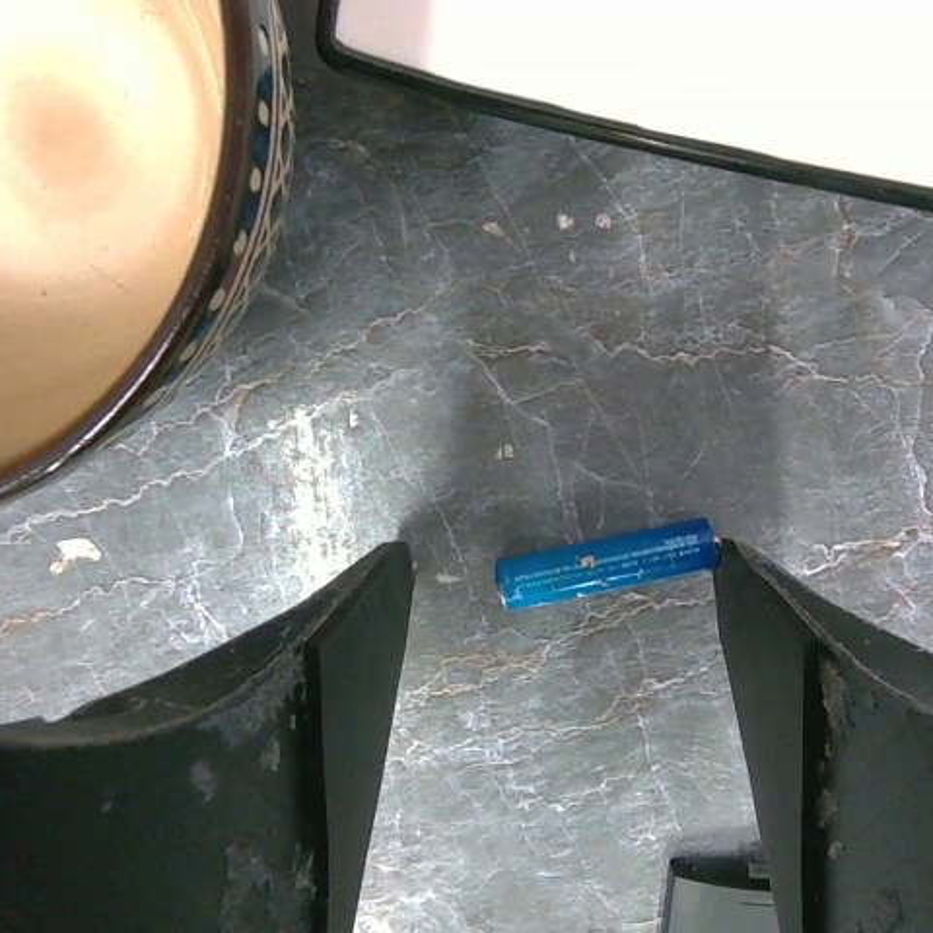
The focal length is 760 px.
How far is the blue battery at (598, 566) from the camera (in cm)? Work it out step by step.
Physical span ~ 4.4 cm
Edges: (497, 587), (716, 542)
Span in the image = sqrt((716 - 497)**2 + (587 - 542)**2) = 224 px
Distance from the camera = focal length * physical span / span in the image = 760 * 4.4 / 224 = 14.9 cm
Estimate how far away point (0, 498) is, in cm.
9.2
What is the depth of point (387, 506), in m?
0.15
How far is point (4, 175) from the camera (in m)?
0.13
